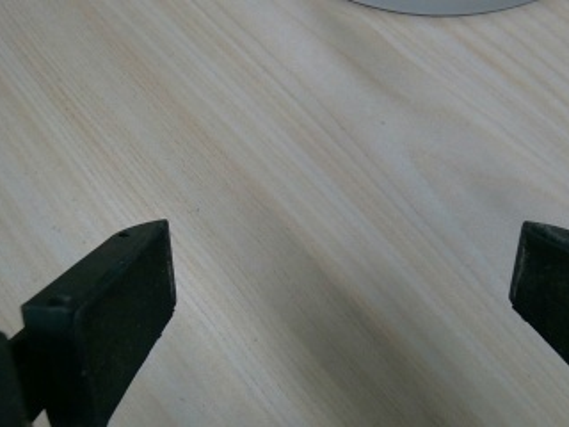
### Depth of the spot at (x=390, y=346) from the viewer?
I'd estimate 136 millimeters.

### Depth of the spot at (x=267, y=237) from the viewer?
I'd estimate 149 millimeters.

### Depth of the spot at (x=255, y=410) from the viewer?
I'd estimate 137 millimeters.

### Depth of the spot at (x=553, y=296) from the viewer?
I'd estimate 79 millimeters.

### Depth of the spot at (x=564, y=296) from the viewer?
I'd estimate 76 millimeters.

### Depth of the spot at (x=260, y=244) from the viewer?
I'd estimate 149 millimeters.

### Depth of the spot at (x=260, y=203) from the viewer?
The camera is 152 millimeters from the spot at (x=260, y=203).

### Report the point-to-point distance between the spot at (x=260, y=244) and the spot at (x=260, y=203).
Around 16 millimeters, point to point.

